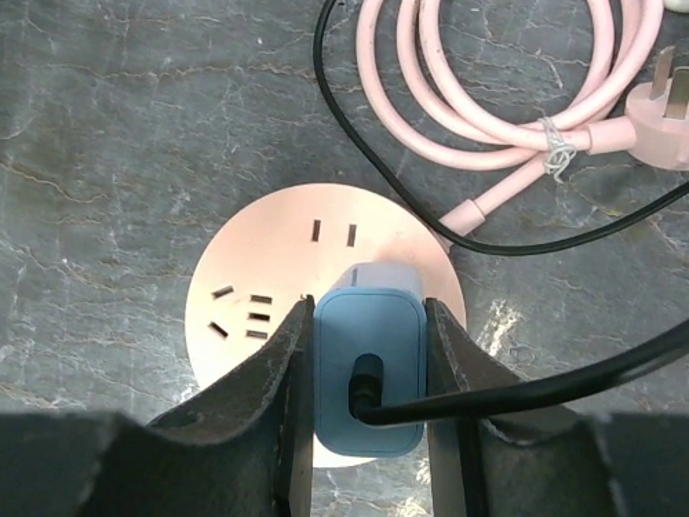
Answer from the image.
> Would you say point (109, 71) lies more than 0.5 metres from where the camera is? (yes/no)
no
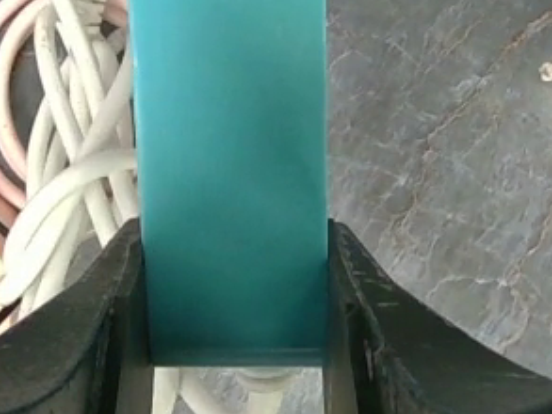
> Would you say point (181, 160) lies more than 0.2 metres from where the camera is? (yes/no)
no
